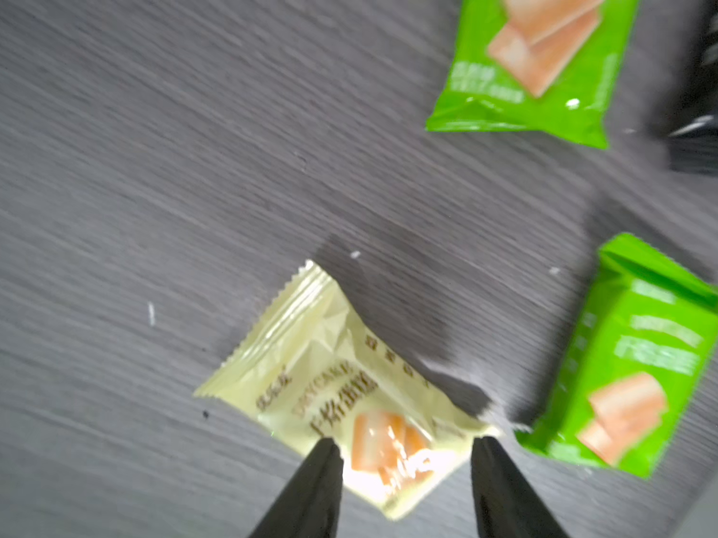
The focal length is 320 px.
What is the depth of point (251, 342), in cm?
9.6
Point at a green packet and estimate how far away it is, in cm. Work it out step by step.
Location: (648, 329)
Opposite edges: (581, 464), (674, 261)
Span in pixels = √((674 − 581)² + (464 − 261)²) = 223 px
Real span ≈ 7.2 cm
Depth = focal length × real span / span in pixels = 320 × 7.2 / 223 = 10.3 cm
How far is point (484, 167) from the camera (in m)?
0.102
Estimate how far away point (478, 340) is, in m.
0.115
